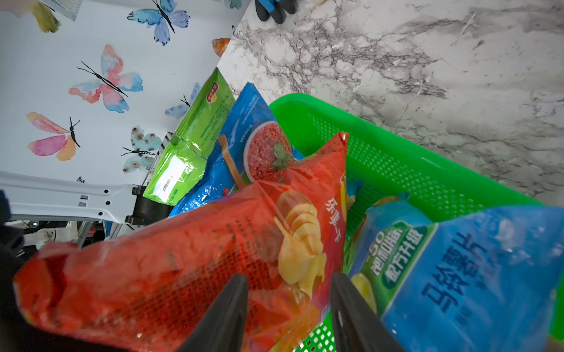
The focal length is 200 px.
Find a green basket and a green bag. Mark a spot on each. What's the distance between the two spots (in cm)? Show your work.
Green basket: pixel (394, 165), depth ~ 22.1 cm
Green bag: pixel (181, 167), depth ~ 22.7 cm
Difference in the image plane ~ 24.2 cm
Depth difference = 22.7 - 22.1 = 0.6 cm
Total distance = sqrt(difference in the image plane**2 + depth difference**2) = sqrt(24.2**2 + 0.6**2) = 24.2 cm
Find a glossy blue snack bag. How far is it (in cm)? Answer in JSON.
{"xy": [459, 280], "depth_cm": 9.1}
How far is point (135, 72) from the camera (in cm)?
52.5
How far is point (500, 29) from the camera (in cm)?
24.7
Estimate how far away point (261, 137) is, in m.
0.165
